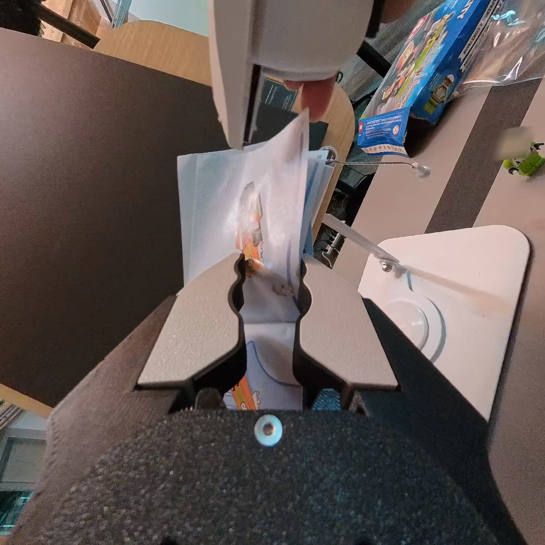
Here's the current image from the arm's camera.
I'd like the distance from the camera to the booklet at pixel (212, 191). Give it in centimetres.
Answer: around 17.3 centimetres
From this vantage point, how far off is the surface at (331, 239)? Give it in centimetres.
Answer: around 166.0 centimetres
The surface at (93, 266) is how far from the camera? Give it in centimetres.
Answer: around 18.6 centimetres
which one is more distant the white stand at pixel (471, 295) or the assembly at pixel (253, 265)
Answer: the white stand
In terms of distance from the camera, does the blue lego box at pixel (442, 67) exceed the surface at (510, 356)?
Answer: yes
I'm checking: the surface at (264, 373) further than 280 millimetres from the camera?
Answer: no
